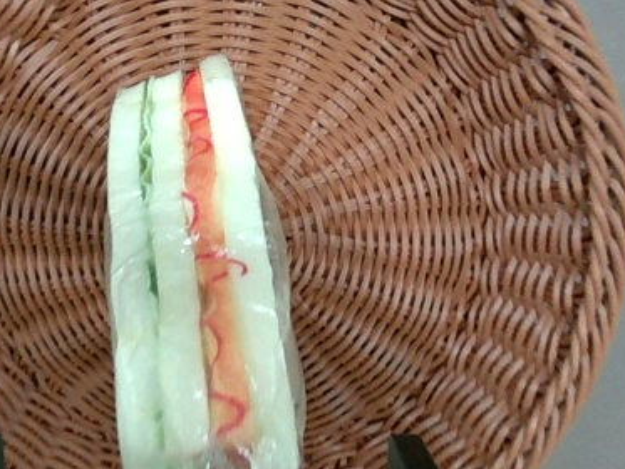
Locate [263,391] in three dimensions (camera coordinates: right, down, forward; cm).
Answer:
(-1.4, 4.3, 17.7)

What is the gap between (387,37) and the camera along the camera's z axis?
0.263 metres

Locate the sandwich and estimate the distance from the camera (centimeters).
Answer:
(196, 310), 18.4 centimeters

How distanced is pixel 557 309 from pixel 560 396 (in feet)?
0.104

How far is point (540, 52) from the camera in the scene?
229 millimetres

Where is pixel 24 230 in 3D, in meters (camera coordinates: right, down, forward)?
(-0.122, -0.002, 0.263)

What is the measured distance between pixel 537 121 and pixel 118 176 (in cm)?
15.2

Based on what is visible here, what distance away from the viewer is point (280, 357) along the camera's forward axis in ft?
0.602

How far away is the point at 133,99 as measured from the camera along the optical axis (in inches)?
8.88

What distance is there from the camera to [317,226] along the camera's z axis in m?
0.273

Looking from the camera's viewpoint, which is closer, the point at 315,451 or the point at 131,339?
the point at 131,339

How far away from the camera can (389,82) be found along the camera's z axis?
0.264 metres

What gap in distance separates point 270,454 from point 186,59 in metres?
0.160

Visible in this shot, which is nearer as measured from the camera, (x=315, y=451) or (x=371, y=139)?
(x=371, y=139)

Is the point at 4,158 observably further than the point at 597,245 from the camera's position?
Yes

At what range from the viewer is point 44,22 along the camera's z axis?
0.248 m

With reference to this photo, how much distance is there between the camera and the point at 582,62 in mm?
225

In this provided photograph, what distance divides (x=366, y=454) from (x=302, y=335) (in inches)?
2.36
